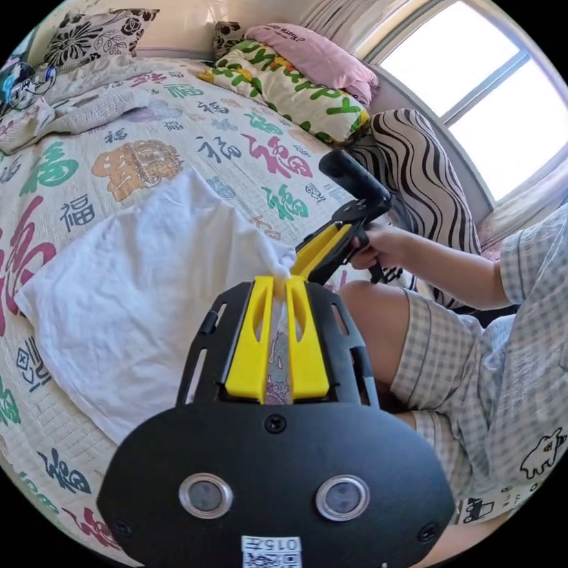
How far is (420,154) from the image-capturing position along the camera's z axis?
0.608 meters

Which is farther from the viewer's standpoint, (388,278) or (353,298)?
(388,278)

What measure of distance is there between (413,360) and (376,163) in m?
0.991

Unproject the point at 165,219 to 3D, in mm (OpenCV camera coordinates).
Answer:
(-180, -96, 251)

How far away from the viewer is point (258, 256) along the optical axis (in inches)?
6.58

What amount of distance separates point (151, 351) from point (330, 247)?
24.2cm

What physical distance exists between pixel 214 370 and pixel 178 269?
0.726ft

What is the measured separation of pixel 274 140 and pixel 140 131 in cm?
39.5

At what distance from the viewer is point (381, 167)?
2.706ft

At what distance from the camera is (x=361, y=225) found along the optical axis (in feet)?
0.697

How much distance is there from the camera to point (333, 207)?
498 millimetres

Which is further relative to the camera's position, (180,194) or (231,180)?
(231,180)

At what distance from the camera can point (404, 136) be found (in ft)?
2.026

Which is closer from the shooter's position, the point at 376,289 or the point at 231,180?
the point at 376,289

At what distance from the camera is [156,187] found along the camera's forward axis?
266mm

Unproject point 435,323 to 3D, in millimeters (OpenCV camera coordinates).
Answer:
(248, 68, 256)

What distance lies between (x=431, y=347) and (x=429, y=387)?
69 mm

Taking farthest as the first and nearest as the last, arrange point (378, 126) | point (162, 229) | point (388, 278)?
point (378, 126)
point (388, 278)
point (162, 229)

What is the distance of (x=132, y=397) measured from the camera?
160mm

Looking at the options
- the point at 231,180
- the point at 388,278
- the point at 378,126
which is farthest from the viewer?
the point at 378,126

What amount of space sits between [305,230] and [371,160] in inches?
32.00

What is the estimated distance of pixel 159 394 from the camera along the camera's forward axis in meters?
0.179

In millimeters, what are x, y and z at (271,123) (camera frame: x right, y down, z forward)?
(-46, -604, 573)
